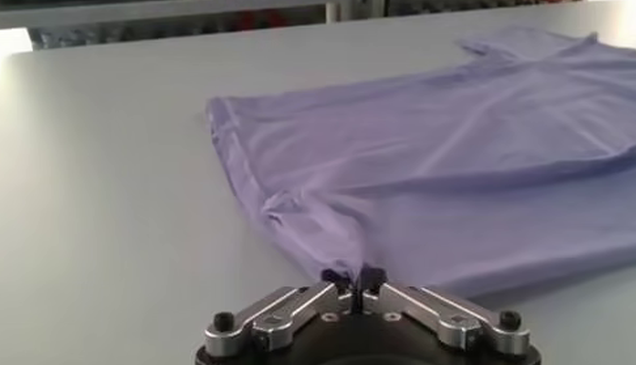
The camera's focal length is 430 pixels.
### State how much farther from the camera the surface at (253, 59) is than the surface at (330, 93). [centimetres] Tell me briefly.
Estimated 11.2 cm.

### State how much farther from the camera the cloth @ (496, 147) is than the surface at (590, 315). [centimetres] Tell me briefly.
Estimated 11.7 cm.

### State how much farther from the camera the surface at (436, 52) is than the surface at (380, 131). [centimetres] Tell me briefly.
Estimated 18.0 cm.

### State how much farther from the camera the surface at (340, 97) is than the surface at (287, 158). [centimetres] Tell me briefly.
Estimated 8.1 cm.

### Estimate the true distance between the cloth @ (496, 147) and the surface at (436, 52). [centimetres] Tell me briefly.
Straight line: 24.8 cm.

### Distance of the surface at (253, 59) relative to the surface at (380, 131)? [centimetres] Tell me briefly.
roughly 24.3 cm

